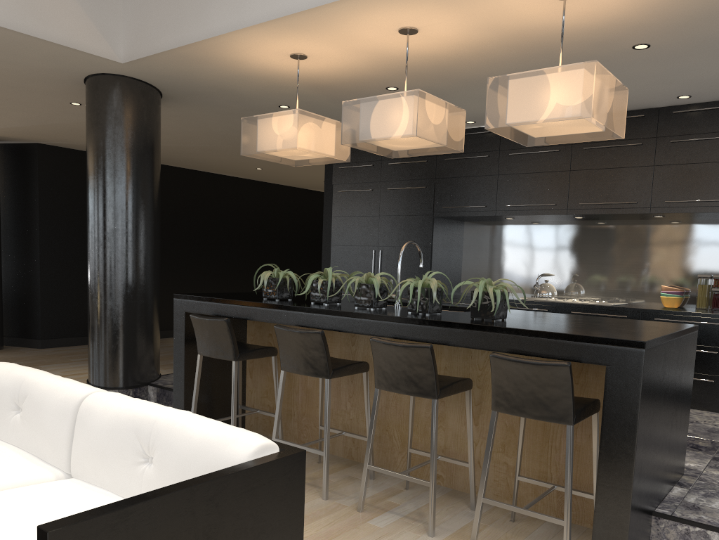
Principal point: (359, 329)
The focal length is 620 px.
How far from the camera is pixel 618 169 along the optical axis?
5.44 metres

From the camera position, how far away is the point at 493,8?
11.1 feet

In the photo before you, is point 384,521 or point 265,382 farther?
point 265,382

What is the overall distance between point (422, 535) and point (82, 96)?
16.2ft

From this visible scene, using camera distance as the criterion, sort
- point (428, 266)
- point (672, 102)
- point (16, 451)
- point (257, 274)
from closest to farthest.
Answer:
point (16, 451)
point (672, 102)
point (428, 266)
point (257, 274)

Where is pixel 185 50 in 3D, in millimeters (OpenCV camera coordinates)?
(-1198, -1914, 4254)

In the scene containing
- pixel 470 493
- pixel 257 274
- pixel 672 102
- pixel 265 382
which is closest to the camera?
pixel 470 493

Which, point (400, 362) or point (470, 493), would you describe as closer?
point (400, 362)

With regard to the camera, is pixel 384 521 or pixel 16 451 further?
pixel 384 521

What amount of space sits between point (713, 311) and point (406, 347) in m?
3.63

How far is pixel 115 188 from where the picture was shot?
499cm

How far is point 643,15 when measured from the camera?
11.1 feet

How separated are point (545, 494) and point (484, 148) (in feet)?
13.6

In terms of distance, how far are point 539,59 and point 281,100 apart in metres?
2.34

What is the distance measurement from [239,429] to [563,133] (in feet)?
8.05

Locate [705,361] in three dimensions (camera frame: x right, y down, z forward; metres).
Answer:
(2.86, 0.27, 5.12)

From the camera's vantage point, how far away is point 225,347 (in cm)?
397

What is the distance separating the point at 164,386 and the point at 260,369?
1102mm

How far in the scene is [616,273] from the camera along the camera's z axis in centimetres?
616

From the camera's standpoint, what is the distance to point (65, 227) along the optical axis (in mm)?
8554

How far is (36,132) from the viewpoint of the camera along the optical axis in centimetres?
746

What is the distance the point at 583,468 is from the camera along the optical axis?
3.26 meters

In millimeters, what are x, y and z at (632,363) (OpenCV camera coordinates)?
(1112, 137, 2527)
